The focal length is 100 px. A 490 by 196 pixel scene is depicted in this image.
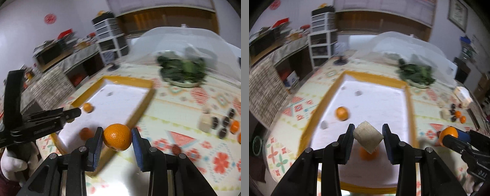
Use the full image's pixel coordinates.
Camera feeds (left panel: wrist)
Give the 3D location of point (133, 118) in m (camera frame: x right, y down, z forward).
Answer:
(0.031, 0.048, 0.231)

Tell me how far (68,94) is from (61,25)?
1521 millimetres

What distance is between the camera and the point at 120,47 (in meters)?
1.396

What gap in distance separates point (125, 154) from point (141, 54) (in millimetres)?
500

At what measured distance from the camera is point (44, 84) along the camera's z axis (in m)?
0.764

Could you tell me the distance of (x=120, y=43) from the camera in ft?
4.547

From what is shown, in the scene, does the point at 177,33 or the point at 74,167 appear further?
the point at 177,33

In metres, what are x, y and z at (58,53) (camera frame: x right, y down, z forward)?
(-0.841, -0.623, 1.088)

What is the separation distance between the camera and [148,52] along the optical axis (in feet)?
1.672

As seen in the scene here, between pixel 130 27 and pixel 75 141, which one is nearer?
pixel 75 141

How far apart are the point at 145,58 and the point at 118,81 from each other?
0.759ft

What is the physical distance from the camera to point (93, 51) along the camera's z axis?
4.924 ft

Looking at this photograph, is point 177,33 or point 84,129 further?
point 177,33

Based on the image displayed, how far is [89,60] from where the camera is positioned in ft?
5.616

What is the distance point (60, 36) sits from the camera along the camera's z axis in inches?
49.20

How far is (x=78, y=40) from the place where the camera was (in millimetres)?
1402

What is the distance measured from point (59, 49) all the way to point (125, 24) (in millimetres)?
1152
